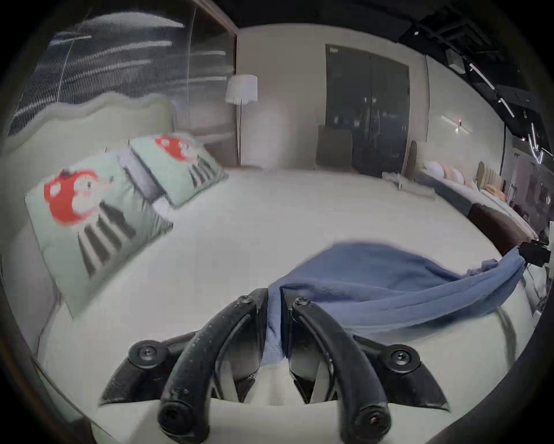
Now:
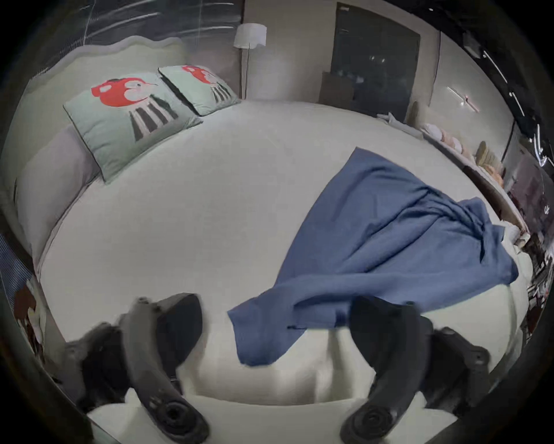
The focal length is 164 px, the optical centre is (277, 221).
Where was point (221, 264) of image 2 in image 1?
out of view
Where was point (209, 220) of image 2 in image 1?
out of view
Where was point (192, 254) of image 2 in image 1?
out of view
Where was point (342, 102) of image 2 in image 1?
[341, 158]
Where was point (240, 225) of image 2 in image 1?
out of view
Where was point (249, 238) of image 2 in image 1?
out of view
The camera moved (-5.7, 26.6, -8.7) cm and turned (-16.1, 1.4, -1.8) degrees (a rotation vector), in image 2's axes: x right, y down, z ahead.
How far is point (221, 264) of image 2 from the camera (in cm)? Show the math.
Match in image 1: out of view, so can't triangulate
Depth ≈ 15.2 cm
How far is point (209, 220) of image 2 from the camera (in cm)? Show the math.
Match in image 1: out of view, so can't triangulate
Depth ≈ 18.8 cm
